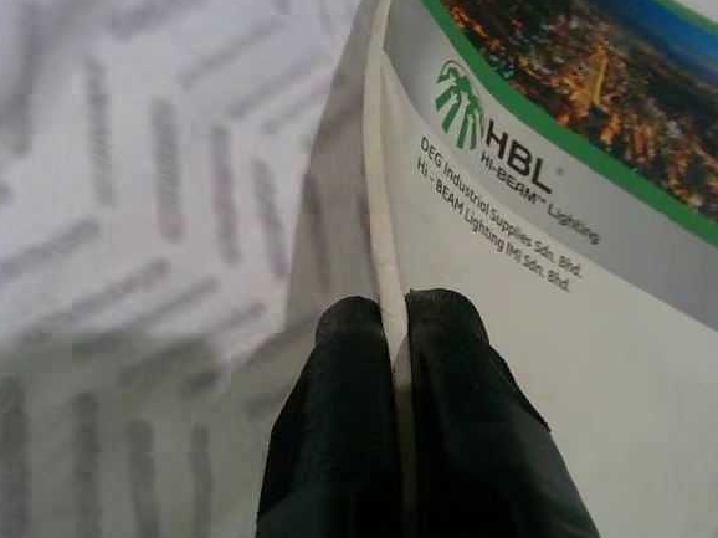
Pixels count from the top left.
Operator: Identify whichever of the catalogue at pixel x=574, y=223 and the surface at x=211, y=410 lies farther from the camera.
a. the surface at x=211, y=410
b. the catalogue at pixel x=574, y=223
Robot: b
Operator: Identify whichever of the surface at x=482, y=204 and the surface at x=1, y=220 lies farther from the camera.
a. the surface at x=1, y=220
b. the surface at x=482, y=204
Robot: b
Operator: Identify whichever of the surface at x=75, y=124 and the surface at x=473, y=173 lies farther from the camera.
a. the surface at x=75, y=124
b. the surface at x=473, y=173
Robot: b
